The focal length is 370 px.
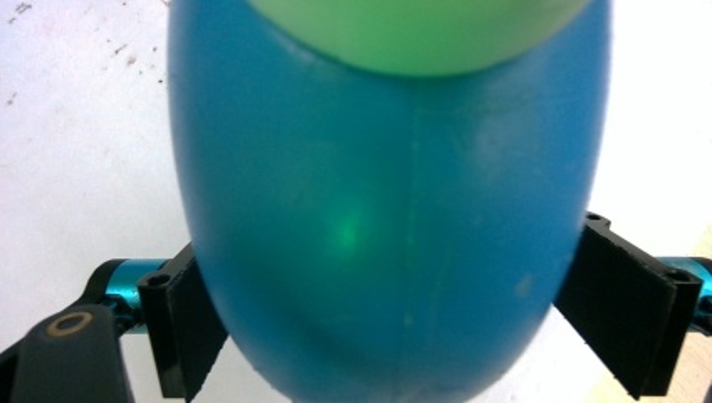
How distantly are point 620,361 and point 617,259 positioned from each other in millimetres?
21

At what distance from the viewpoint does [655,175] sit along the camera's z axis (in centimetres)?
21.5

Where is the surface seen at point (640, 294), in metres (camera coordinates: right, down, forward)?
(0.055, 0.018, 0.069)

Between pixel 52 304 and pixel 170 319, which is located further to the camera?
pixel 52 304

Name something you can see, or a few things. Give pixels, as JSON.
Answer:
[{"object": "blue bottle", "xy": [387, 209]}]

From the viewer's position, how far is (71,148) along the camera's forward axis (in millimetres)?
200

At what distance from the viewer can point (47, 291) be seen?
0.612 feet

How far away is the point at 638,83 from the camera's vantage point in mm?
225

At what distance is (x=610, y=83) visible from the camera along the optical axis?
0.735 ft

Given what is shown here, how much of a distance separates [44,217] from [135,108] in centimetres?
7.5

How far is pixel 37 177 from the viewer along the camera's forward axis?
196mm

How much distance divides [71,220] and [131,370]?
0.279 ft

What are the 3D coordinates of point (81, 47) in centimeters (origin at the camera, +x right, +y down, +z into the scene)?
(-15.7, -8.8, 20.7)

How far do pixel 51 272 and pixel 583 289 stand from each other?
23.6cm

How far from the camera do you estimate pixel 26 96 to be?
0.202 metres

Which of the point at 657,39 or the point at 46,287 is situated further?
the point at 657,39

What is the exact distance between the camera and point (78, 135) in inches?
7.92

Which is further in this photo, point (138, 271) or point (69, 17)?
point (69, 17)
